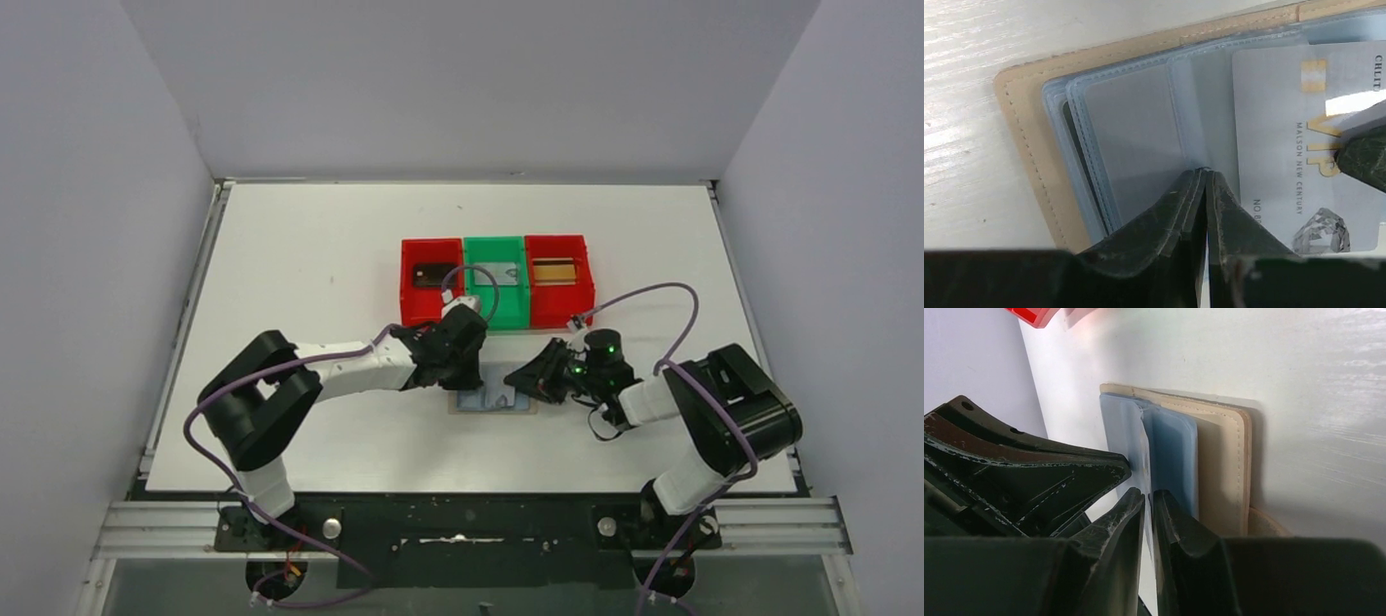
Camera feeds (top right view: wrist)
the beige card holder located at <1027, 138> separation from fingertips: 0.059 m
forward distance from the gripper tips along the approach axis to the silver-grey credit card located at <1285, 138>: 0.012 m
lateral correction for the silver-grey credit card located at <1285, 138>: Right
